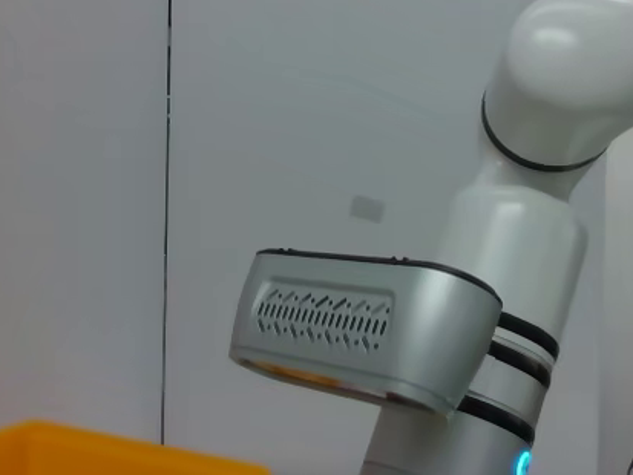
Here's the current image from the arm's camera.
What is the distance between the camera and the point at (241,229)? Roughly 0.883 metres.
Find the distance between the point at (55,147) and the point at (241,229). Roughly 0.227 metres.
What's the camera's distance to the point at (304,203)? Roughly 0.871 metres.
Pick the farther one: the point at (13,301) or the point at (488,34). The point at (488,34).
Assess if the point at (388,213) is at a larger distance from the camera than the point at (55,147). Yes.
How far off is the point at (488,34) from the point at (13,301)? Roughly 0.464 metres.
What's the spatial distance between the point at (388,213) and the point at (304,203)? Roughly 0.079 metres.
